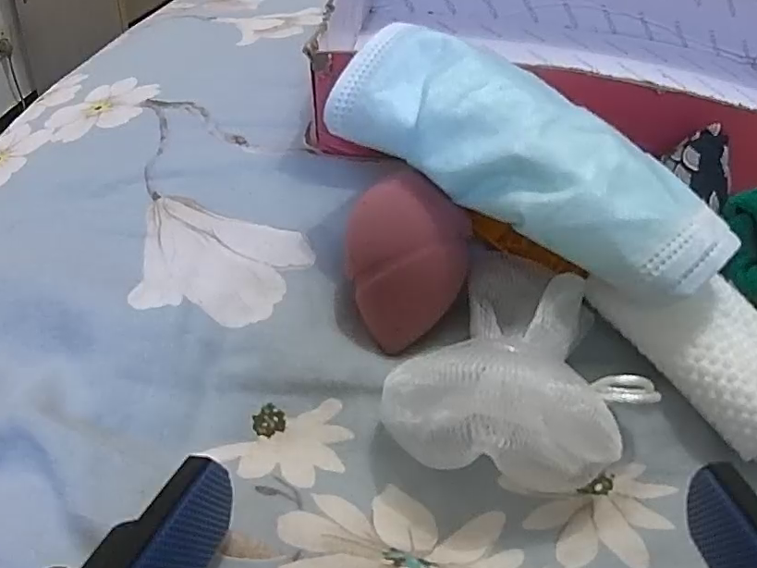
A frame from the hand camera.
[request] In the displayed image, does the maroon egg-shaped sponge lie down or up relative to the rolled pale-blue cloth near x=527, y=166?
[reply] Down.
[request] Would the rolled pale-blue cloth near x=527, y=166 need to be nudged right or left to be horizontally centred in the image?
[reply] Left.
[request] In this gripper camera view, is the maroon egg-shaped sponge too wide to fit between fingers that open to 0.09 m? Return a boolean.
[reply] False
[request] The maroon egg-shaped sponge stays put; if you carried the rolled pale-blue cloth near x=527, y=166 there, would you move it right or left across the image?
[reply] Left.
